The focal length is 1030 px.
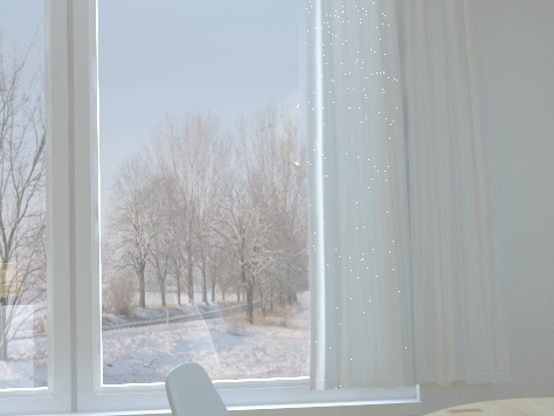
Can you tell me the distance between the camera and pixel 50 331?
4.13 m

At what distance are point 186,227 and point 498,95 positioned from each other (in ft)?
4.56

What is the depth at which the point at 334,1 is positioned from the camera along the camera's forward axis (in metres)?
4.15

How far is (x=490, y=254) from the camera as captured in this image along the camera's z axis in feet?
13.6

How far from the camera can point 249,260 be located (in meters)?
4.22

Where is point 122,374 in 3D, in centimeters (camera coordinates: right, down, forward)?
(-62, 66, 416)

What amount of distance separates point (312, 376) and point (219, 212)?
2.48ft

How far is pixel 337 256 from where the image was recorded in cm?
411

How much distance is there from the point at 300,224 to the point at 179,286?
0.55m

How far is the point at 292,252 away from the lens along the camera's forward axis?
4.24m

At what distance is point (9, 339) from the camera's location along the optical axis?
4.13 m

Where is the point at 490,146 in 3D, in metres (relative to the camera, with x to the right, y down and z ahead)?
(0.86, -0.25, 4.17)

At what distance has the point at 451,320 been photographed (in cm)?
407

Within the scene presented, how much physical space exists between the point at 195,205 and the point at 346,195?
622mm

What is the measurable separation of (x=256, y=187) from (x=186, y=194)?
287 mm

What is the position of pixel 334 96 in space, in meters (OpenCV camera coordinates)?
(0.23, -0.45, 4.16)

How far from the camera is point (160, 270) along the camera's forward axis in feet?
13.7

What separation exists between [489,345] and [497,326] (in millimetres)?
82
